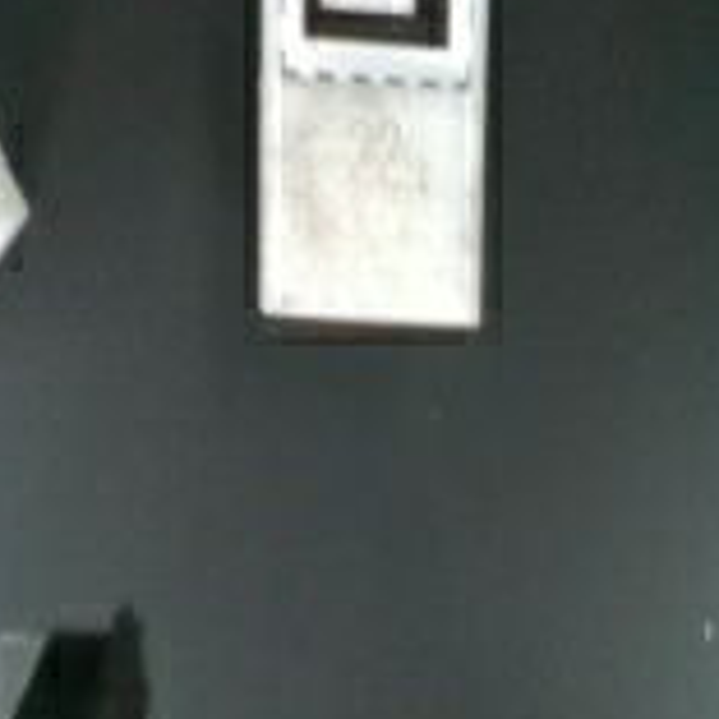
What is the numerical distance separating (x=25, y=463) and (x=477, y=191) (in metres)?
0.085

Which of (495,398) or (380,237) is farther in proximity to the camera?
(495,398)

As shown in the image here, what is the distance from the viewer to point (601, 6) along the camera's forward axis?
0.410ft

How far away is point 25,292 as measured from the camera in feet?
0.422

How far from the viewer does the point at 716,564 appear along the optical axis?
0.136 meters

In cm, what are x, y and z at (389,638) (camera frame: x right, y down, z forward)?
(0.6, 2.9, 13.6)

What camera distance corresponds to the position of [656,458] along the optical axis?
134 mm

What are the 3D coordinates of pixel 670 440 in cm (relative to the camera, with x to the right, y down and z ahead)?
(5.8, 0.8, 13.3)

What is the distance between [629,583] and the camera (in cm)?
13.6

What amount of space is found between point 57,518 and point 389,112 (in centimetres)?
7.6

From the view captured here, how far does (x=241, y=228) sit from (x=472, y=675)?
0.207ft

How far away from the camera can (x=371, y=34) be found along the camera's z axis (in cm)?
9.5

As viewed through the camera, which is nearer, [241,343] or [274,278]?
[274,278]

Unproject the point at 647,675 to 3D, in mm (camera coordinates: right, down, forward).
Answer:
(55, 34, 138)

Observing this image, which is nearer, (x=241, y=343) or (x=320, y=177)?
(x=320, y=177)

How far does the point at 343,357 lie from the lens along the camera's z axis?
13.1 cm

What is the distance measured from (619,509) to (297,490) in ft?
0.196

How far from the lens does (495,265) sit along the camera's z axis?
12.9 centimetres

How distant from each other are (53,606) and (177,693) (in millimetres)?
24

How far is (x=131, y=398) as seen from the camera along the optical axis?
13.1 cm

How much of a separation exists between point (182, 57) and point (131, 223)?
0.018 m
